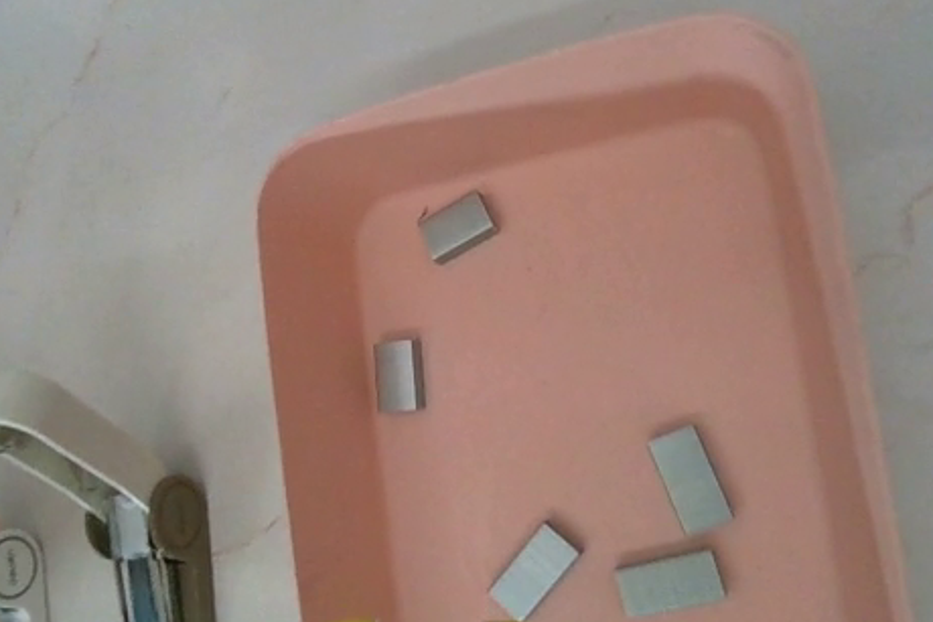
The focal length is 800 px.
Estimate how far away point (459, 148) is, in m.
0.215
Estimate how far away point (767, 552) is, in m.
0.197
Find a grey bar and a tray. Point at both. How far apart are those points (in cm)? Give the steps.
Grey bar: at (678, 452), depth ≈ 20.3 cm
Tray: at (660, 284), depth ≈ 20.8 cm
Offset across the image ≈ 4.4 cm
Depth offset = 20.8 − 20.3 = 0.5 cm
Total distance = √(offset across the image² + depth offset²) = √(4.4² + 0.5²) = 4.4 cm
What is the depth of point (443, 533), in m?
0.228
